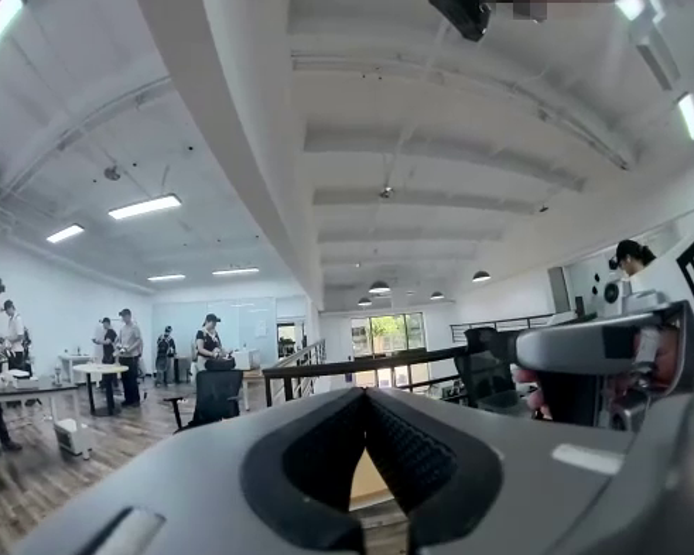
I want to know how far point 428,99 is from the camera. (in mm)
About 2062 mm
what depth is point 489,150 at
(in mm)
About 2769 mm
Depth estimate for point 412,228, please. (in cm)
About 552.9 cm
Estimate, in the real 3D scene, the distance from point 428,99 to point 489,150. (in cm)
About 151.5 cm
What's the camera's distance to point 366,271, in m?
About 6.829 m
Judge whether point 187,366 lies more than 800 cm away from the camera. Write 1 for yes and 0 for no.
0
